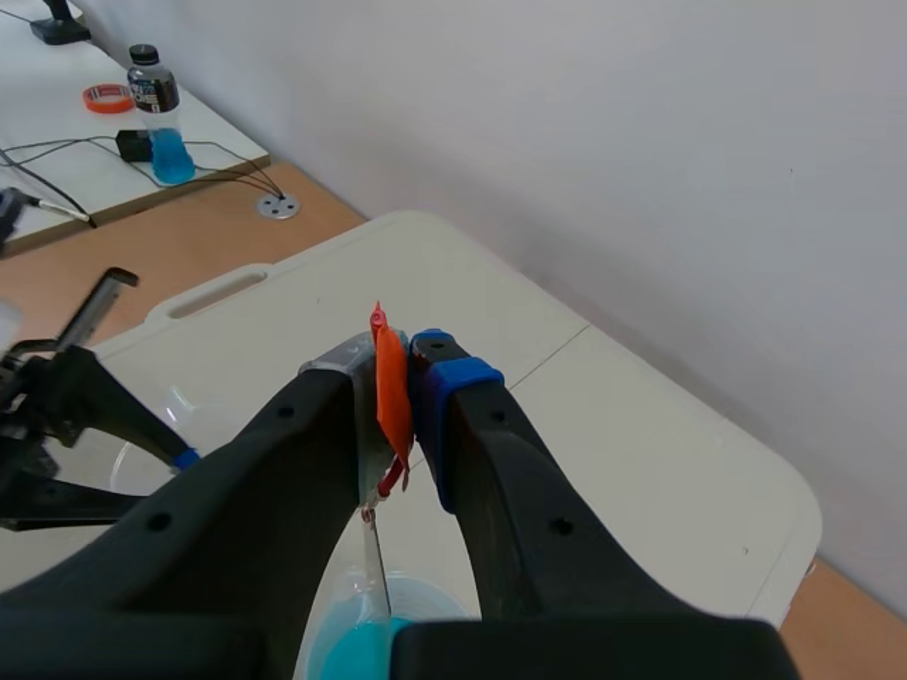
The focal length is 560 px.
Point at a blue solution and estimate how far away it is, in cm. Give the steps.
Location: (172, 162)
Edge pixels: (169, 127), (174, 184)
Span in the image = sqrt((174 - 169)^2 + (184 - 127)^2) = 57 px
Physical span: about 9.5 cm
Distance = focal length * physical span / span in the image = 560 * 9.5 / 57 = 93.3 cm
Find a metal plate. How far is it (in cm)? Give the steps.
Location: (275, 208)
Edge pixels: (257, 206), (298, 206)
Span in the image = 298 - 257 = 41 px
Physical span: about 7.2 cm
Distance = focal length * physical span / span in the image = 560 * 7.2 / 41 = 98.3 cm
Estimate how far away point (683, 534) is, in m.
0.449
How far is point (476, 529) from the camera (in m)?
0.087
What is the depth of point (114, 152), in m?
1.006
